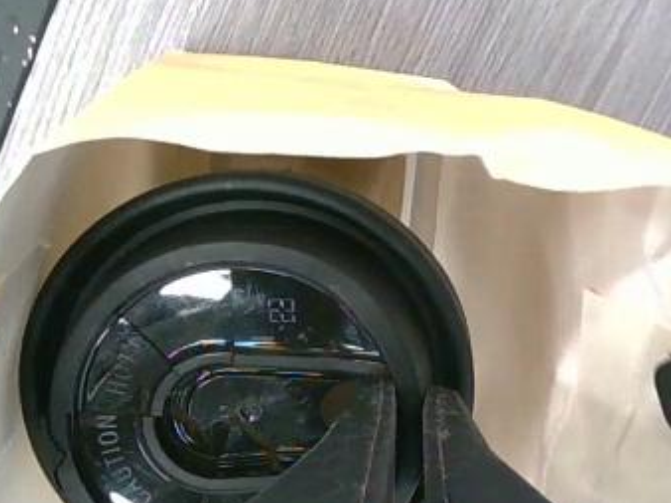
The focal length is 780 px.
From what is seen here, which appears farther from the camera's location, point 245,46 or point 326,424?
point 245,46

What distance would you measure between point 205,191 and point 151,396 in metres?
0.038

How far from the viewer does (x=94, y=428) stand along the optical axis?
144 mm

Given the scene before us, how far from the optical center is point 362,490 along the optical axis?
0.090 metres

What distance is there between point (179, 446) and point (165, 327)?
0.023 meters

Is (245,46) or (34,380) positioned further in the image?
(245,46)

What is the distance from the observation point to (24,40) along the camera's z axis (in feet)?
1.108

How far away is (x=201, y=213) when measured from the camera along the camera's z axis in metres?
0.148

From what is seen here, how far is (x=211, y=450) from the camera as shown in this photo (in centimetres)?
14.6

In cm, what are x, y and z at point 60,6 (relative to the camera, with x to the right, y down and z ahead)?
(-11.0, -9.8, 33.6)

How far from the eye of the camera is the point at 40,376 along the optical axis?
0.147 metres

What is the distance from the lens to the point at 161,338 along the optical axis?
0.463 feet

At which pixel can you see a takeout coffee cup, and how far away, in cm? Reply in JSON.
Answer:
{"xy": [221, 368], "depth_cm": 14.2}

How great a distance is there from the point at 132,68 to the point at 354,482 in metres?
0.286

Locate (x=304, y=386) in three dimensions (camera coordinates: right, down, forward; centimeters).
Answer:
(-0.5, 2.5, 14.2)

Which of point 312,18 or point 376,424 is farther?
point 312,18

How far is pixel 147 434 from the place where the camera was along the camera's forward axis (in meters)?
0.145

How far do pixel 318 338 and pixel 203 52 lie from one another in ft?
0.761
